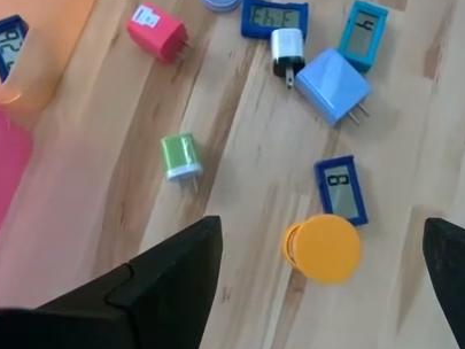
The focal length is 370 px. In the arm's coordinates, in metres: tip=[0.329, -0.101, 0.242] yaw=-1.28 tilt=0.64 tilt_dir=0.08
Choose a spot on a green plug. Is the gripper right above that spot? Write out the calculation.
Green plug: pixel (180, 155)
Where the gripper would land: (260, 266)
Gap right in the picture ≈ -0.070 m
Gap up in the picture ≈ 0.088 m
Picture right, in the arm's axes = (cos(yaw), sin(yaw)) = (cos(-1.28), sin(-1.28)) = (0.287, -0.958)
Picture up, in the arm's axes = (-sin(yaw), cos(yaw)) = (0.958, 0.287)
Move = gap right * picture right + gap up * picture up = -0.070 * (0.287, -0.958) + 0.088 * (0.958, 0.287) = (0.064, 0.092) m
Target = tip + move = (0.329, -0.101) + (0.064, 0.092) = (0.393, -0.009) m
Length of the move = sqrt(0.064^2 + 0.092^2) = 0.112 m
Lined up (within 0.02 m)? 0.112 >= 0.02, so no
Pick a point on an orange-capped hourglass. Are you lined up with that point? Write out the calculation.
Orange-capped hourglass: pixel (323, 248)
Where the gripper would land: (260, 266)
Gap right in the picture ≈ 0.032 m
Gap up in the picture ≈ 0.008 m
Picture right, in the arm's axes = (cos(yaw), sin(yaw)) = (cos(-1.28), sin(-1.28)) = (0.287, -0.958)
Picture up, in the arm's axes = (-sin(yaw), cos(yaw)) = (0.958, 0.287)
Move = gap right * picture right + gap up * picture up = 0.032 * (0.287, -0.958) + 0.008 * (0.958, 0.287) = (0.017, -0.028) m
Target = tip + move = (0.329, -0.101) + (0.017, -0.028) = (0.346, -0.129) m
Length of the move = sqrt(0.017^2 + (-0.028)^2) = 0.033 m
Lined up (within 0.02 m)? 0.033 >= 0.02, so no
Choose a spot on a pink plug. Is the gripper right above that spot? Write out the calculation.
Pink plug: pixel (156, 32)
Where the gripper would land: (260, 266)
Gap right in the picture ≈ -0.097 m
Gap up in the picture ≈ 0.193 m
Picture right, in the arm's axes = (cos(yaw), sin(yaw)) = (cos(-1.28), sin(-1.28)) = (0.287, -0.958)
Picture up, in the arm's axes = (-sin(yaw), cos(yaw)) = (0.958, 0.287)
Move = gap right * picture right + gap up * picture up = -0.097 * (0.287, -0.958) + 0.193 * (0.958, 0.287) = (0.157, 0.148) m
Target = tip + move = (0.329, -0.101) + (0.157, 0.148) = (0.486, 0.047) m
Length of the move = sqrt(0.157^2 + 0.148^2) = 0.216 m
Lined up (within 0.02 m)? 0.216 >= 0.02, so no
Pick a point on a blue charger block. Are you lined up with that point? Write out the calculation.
Blue charger block: pixel (332, 84)
Where the gripper would land: (260, 266)
Gap right in the picture ≈ 0.057 m
Gap up in the picture ≈ 0.156 m
Picture right, in the arm's axes = (cos(yaw), sin(yaw)) = (cos(-1.28), sin(-1.28)) = (0.287, -0.958)
Picture up, in the arm's axes = (-sin(yaw), cos(yaw)) = (0.958, 0.287)
Move = gap right * picture right + gap up * picture up = 0.057 * (0.287, -0.958) + 0.156 * (0.958, 0.287) = (0.166, -0.010) m
Target = tip + move = (0.329, -0.101) + (0.166, -0.010) = (0.495, -0.111) m
Length of the move = sqrt(0.166^2 + (-0.010)^2) = 0.166 m
Lined up (within 0.02 m)? 0.166 >= 0.02, so no
